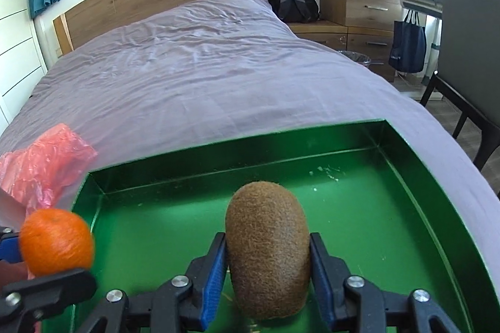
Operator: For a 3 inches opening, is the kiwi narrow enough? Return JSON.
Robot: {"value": true}
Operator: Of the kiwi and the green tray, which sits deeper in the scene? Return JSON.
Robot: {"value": "green tray"}
